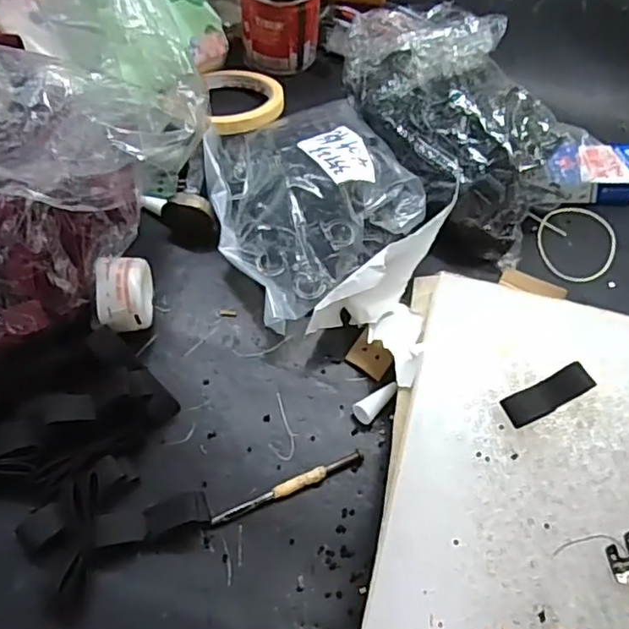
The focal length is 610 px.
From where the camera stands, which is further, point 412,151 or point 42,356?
point 412,151

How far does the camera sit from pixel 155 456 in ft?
1.165

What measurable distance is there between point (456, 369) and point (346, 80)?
29.0cm

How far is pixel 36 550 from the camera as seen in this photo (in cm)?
31.3

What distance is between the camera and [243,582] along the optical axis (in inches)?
12.81

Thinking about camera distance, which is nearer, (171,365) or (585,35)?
(171,365)

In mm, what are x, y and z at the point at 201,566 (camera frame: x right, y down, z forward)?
(-61, 137, 328)

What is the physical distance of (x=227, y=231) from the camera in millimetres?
417

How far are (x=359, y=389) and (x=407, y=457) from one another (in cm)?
7.6

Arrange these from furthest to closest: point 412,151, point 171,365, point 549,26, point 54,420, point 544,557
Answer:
point 549,26 → point 412,151 → point 171,365 → point 54,420 → point 544,557

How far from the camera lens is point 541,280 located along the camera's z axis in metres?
0.436

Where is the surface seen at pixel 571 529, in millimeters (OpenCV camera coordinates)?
(131, 109, 306)

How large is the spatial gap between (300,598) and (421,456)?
0.100m

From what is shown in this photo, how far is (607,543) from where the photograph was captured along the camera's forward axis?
0.301 metres

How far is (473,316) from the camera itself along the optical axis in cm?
37.1

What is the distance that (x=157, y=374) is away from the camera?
1.251ft

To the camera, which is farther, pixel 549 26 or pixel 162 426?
pixel 549 26

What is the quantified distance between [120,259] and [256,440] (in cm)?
13.9

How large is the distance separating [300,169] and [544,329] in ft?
0.622

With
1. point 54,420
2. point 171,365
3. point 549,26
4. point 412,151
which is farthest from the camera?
point 549,26

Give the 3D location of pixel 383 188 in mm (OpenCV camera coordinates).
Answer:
(47, -87, 417)

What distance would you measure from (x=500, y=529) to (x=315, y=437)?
11.9 cm

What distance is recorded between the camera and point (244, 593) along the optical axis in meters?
0.323
